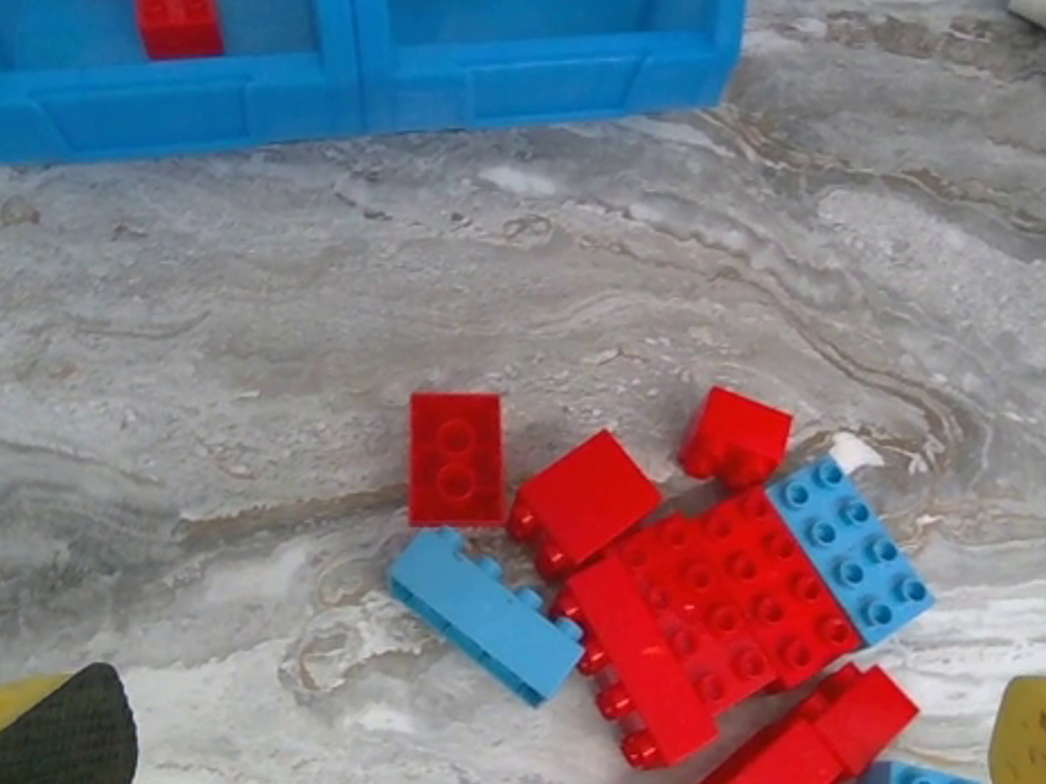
The displacement taking the square red plastic brick located at (591, 494) to the blue brick located at (456, 589), expressed in the camera's left/right, up/down and forward/back, is 43 millimetres to the left, 27 millimetres down and 19 millimetres back.
Looking at the image, the blue brick located at (456, 589) is positioned relative to the red lego located at (456, 449) in this vertical direction: down.
